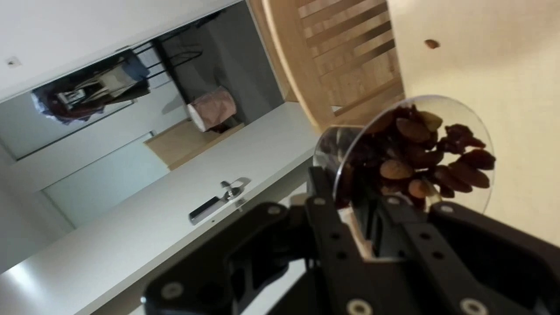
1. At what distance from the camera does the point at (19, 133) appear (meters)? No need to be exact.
I'd say 3.8 m.
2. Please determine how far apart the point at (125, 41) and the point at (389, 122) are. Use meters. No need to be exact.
I get 2.1 m.
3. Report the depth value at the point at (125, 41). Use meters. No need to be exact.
The camera is 1.9 m from the point at (125, 41).
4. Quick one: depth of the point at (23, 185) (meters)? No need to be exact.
Around 4.0 m.
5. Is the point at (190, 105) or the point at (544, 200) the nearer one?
The closer one is the point at (544, 200).
